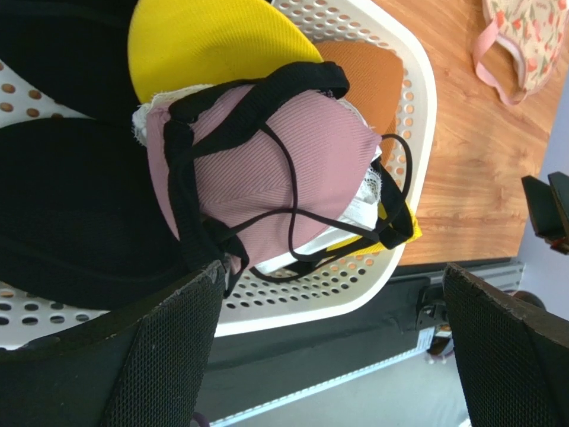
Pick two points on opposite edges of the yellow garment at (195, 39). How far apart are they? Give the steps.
Real size: about 9.3 cm
Edge pixels: (128, 54), (289, 20)
Apparent size = sqrt((289 - 128)^2 + (54 - 20)^2) = 165 px
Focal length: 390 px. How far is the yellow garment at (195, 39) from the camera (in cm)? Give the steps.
Distance from the camera = focal length * real size / apparent size = 390 * 9.3 / 165 = 22.0 cm
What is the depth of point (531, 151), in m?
0.74
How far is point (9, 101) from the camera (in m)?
0.22
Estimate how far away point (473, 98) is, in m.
0.55
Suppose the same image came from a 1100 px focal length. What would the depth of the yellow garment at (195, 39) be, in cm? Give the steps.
Distance from the camera = focal length * real size / apparent size = 1100 * 9.3 / 165 = 62.0 cm
